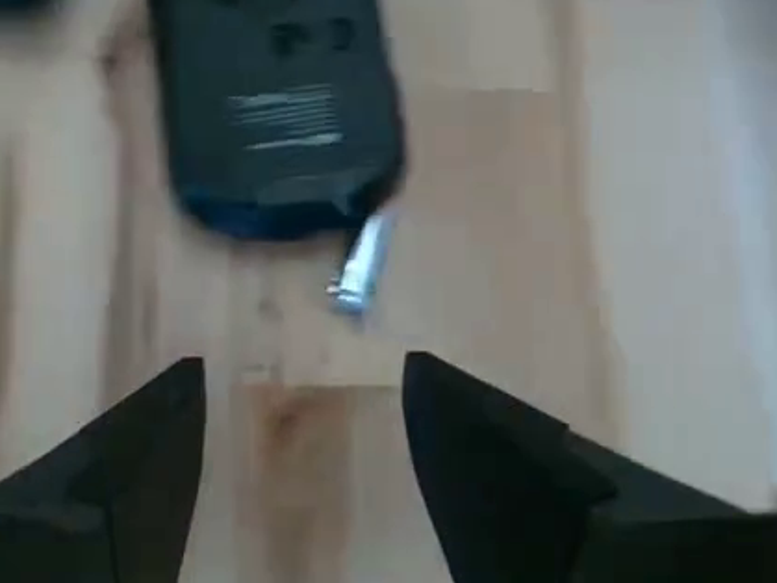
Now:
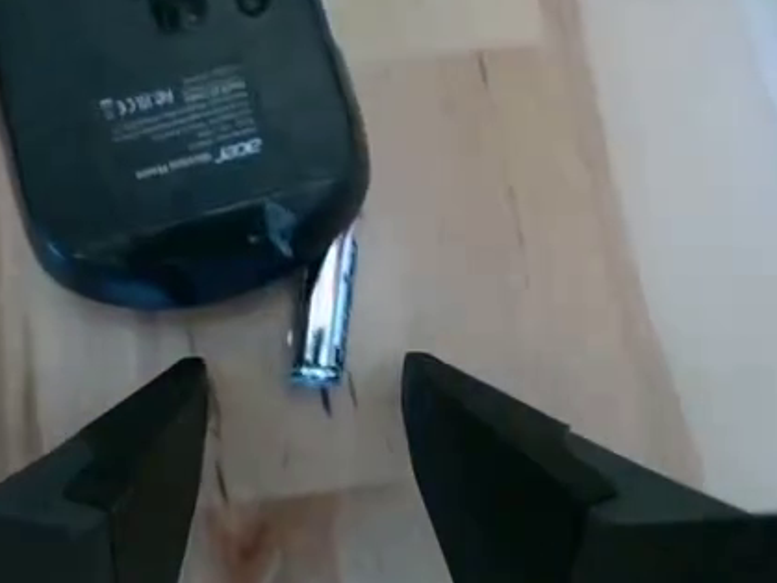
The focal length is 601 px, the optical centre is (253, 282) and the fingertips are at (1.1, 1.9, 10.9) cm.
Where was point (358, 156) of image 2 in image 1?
[403, 153]
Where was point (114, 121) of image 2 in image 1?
[237, 110]
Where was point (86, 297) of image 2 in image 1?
[203, 231]
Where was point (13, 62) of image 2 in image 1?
[176, 63]
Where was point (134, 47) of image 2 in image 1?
[257, 63]
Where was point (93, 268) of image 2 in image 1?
[214, 208]
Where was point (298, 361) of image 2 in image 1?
[341, 290]
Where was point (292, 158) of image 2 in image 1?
[357, 148]
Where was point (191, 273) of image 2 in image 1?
[276, 217]
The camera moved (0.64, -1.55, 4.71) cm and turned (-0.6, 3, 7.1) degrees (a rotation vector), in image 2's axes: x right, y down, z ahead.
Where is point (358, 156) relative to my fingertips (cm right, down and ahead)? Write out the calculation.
Same point in image 1: (403, 153)
Lens distortion: small
Corrected for the turn = (403, 153) rotated by (0.6, -3, -7.1) degrees = (353, 132)
Parallax in y = 132 - 156 = -24 px
Pixels from centre = 132 - 282 = -150 px
Depth = (focal length * move down - pixels from centre * move ahead) / parallax = (601 * (-1.55) - (-150) * 4.71) / (-24) = (-931.55 - (-706.5)) / (-24) = -225.05 / (-24) = 9.4 cm
Right of the camera = (x - centre x) * depth / focal length = (358 - 253) * 9.4 / 601 = 1.6 cm
Down from the camera = (y - centre y) * depth / focal length = (156 - 282) * 9.4 / 601 = -2.0 cm
From the fingertips = (right, down, depth) - fingertips = (1.6, -2.0, 9.4) - (1.1, 1.9, 10.9) = (0.5, -3.9, -1.5) cm
Between the fingers? no
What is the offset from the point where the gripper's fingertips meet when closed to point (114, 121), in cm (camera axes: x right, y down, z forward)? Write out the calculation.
Same point in image 1: (237, 110)
Lens distortion: small
Corrected for the turn = (237, 110) rotated by (0.6, -3, -7.1) degrees = (184, 108)
Parallax in x = 184 - 114 = 70 px
Pixels from centre = 184 - 253 = -69 px
Depth = (focal length * move right - pixels from centre * move ahead) / parallax = (601 * 0.64 - (-69) * 4.71) / 70 = (384.64 - (-324.99)) / 70 = 709.63 / 70 = 10.1 cm
Right of the camera = (x - centre x) * depth / focal length = (114 - 253) * 10.1 / 601 = -2.3 cm
Down from the camera = (y - centre y) * depth / focal length = (121 - 282) * 10.1 / 601 = -2.7 cm
From the fingertips = (right, down, depth) - fingertips = (-2.3, -2.7, 10.1) - (1.1, 1.9, 10.9) = (-3.4, -4.6, -0.8) cm
Between the fingers? no
